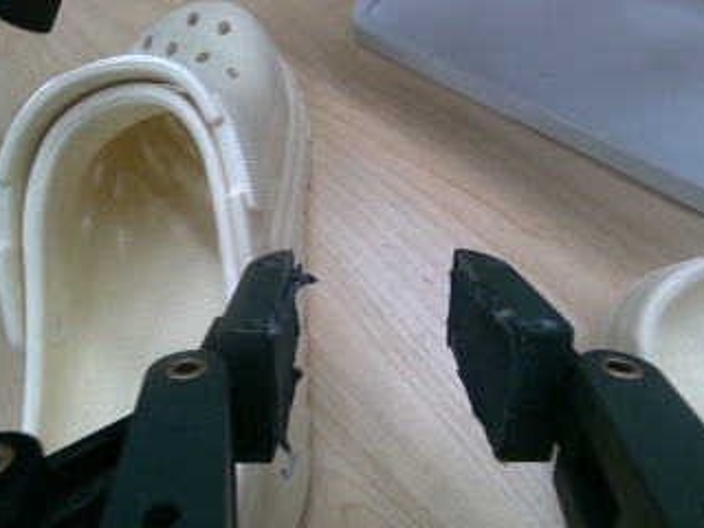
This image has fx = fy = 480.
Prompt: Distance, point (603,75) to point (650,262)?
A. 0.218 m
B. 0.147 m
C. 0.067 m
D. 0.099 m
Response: D

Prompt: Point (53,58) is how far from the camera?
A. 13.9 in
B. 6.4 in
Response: A

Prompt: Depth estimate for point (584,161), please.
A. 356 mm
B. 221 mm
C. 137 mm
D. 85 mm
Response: B

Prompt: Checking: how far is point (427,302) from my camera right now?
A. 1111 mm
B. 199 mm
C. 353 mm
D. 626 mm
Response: B

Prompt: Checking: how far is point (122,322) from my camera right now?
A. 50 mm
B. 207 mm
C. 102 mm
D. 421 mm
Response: B

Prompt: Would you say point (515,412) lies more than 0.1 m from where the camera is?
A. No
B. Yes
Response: A

